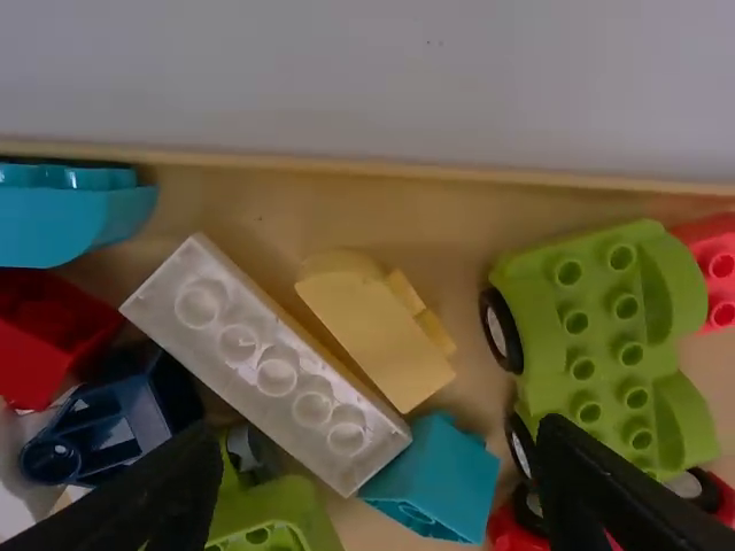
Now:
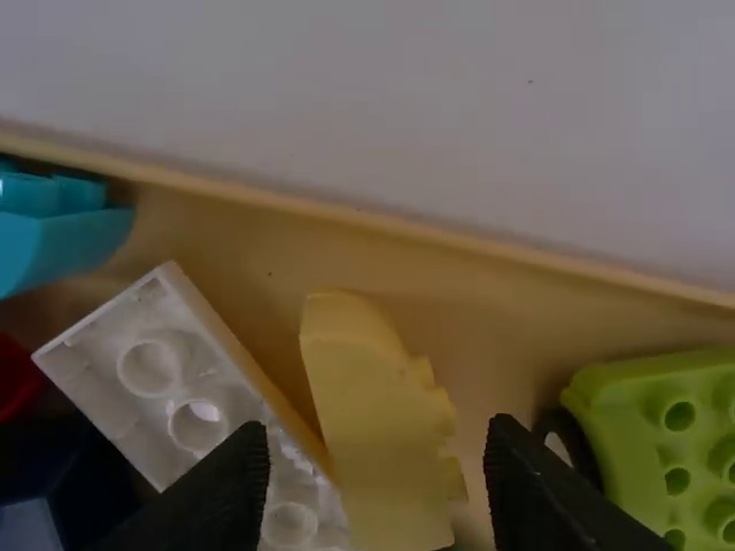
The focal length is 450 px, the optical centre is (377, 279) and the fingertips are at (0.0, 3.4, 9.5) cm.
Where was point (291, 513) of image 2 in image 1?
[314, 400]
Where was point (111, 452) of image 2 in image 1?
[182, 370]
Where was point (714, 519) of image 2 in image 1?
[613, 348]
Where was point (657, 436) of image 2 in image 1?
[555, 292]
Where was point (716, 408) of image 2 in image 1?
[599, 263]
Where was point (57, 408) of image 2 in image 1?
[134, 338]
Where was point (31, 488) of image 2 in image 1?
[134, 370]
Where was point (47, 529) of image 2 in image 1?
[148, 397]
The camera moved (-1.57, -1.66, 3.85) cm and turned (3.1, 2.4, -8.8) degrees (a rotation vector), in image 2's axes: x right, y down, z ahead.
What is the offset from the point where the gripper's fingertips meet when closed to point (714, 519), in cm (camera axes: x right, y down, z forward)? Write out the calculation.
Match in image 1: (613, 348)
Lens distortion: small
Without the rotation = (613, 348) rotated by (-3.1, -2.4, 8.8) degrees = (577, 405)
Parallax in x = 577 − 714 = -137 px
Pixels from centre = 577 − 377 = 200 px
Depth = (focal length × move right − pixels from centre × move ahead) / parallax = (450 × (-1.57) − 200 × 3.85) / (-137) = (-706.5 − 770) / (-137) = -1476.5 / (-137) = 10.8 cm
Right of the camera = (x − centre x) × depth / focal length = (714 − 377) × 10.8 / 450 = 8.1 cm
Down from the camera = (y − centre y) × depth / focal length = (519 − 279) × 10.8 / 450 = 5.8 cm
From the fingertips = (right, down, depth) − fingertips = (8.1, 5.8, 10.8) − (0.0, 3.4, 9.5) = (8.1, 2.4, 1.3) cm
Between the fingers? no
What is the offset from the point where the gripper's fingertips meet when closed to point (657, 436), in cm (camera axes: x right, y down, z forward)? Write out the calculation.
Match in image 1: (555, 292)
Lens distortion: small
Without the rotation = (555, 292) rotated by (-3.1, -2.4, 8.8) degrees = (529, 341)
Parallax in x = 529 − 657 = -128 px
Pixels from centre = 529 − 377 = 152 px
Depth = (focal length × move right − pixels from centre × move ahead) / parallax = (450 × (-1.57) − 152 × 3.85) / (-128) = (-706.5 − 585.2) / (-128) = -1291.7 / (-128) = 10.1 cm
Right of the camera = (x − centre x) × depth / focal length = (657 − 377) × 10.1 / 450 = 6.3 cm
Down from the camera = (y − centre y) × depth / focal length = (436 − 279) × 10.1 / 450 = 3.5 cm
From the fingertips = (right, down, depth) − fingertips = (6.3, 3.5, 10.1) − (0.0, 3.4, 9.5) = (6.3, 0.1, 0.6) cm
Between the fingers? no
